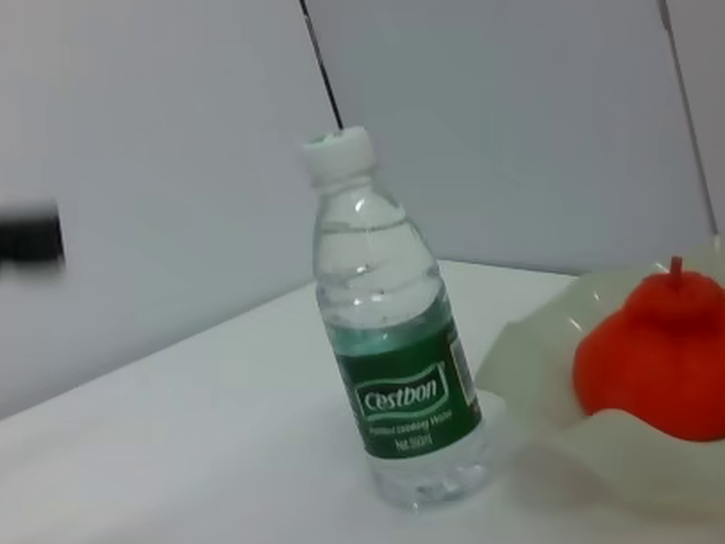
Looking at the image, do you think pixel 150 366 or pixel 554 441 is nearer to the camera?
pixel 554 441

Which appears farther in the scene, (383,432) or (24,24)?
(24,24)

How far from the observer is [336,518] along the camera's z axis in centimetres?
53.9

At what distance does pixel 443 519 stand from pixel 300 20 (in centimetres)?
57.6

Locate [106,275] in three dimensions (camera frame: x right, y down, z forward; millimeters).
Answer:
(-215, 3, 911)

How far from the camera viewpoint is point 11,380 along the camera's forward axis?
888 millimetres

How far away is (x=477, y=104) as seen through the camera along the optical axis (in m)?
0.81

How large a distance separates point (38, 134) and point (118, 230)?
10.2 cm

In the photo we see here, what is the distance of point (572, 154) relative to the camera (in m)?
0.74

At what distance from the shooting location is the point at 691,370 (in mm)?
482

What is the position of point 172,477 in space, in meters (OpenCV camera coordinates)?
(-0.113, 0.122, 0.650)

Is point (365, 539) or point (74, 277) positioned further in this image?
point (74, 277)

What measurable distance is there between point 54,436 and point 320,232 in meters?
0.37

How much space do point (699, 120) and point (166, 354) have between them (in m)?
0.48

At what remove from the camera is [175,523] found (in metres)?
0.59

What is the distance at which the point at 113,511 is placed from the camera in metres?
0.63

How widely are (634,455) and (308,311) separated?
1.679 feet

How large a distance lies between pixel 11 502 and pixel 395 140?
42.8 centimetres

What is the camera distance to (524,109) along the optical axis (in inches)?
30.18

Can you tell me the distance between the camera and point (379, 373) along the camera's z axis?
0.49 metres

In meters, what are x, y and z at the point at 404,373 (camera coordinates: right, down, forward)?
(0.019, 0.046, 0.493)
